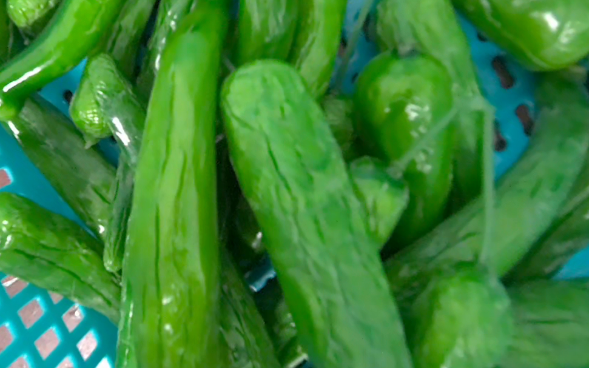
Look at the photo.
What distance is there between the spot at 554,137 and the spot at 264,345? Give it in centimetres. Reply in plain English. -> distance from the spot at 554,137 to the spot at 264,345 is roughly 9.2 centimetres
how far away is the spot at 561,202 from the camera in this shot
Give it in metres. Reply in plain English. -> The distance from the camera to the spot at 561,202 is 0.128 metres.
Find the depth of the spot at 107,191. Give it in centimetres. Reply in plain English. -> The z-distance from the camera to the spot at 107,191 is 11.7 centimetres.
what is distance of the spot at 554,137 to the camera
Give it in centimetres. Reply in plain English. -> The spot at 554,137 sits 13.0 centimetres from the camera.
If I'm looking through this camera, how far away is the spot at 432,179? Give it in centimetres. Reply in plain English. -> Relative to the camera, the spot at 432,179 sits at a depth of 11.8 centimetres.
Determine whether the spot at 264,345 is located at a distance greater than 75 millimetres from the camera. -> yep
